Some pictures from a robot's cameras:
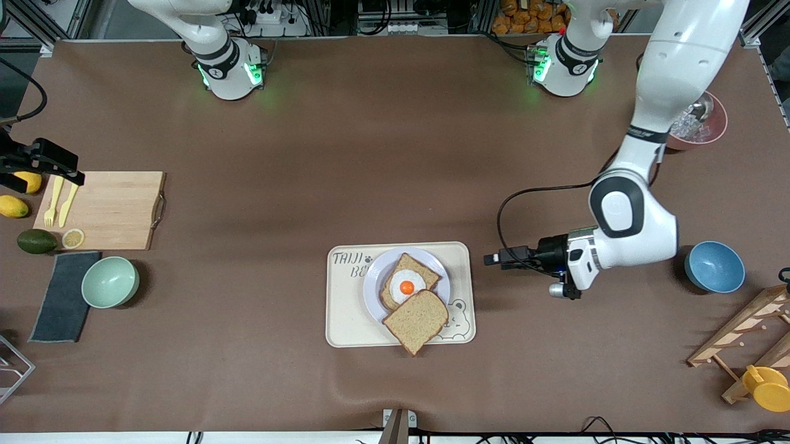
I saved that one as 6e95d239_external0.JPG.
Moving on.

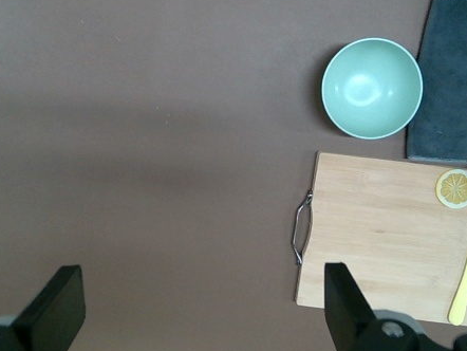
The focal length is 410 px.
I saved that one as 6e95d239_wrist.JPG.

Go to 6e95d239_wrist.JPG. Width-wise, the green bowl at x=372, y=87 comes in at 133 mm.
